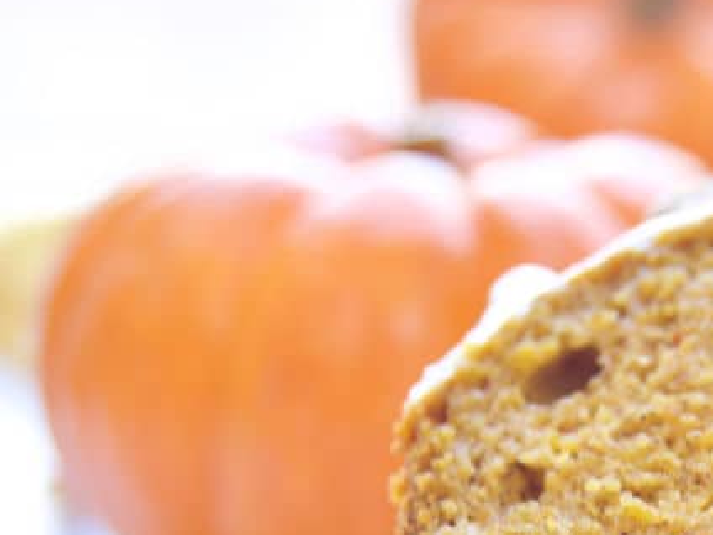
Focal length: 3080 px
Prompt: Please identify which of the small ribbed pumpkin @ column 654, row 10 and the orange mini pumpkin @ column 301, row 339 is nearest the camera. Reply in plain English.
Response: Between the orange mini pumpkin @ column 301, row 339 and the small ribbed pumpkin @ column 654, row 10, the nearer to the camera turns out to be the orange mini pumpkin.

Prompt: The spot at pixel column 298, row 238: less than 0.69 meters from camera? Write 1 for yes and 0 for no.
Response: 1

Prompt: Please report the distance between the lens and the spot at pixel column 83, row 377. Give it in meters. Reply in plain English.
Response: The camera sees the spot at pixel column 83, row 377 at a depth of 0.379 meters.

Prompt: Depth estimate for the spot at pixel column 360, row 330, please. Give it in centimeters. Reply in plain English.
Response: The spot at pixel column 360, row 330 sits 37.0 centimeters from the camera.

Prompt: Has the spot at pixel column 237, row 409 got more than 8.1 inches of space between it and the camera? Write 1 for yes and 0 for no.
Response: 1

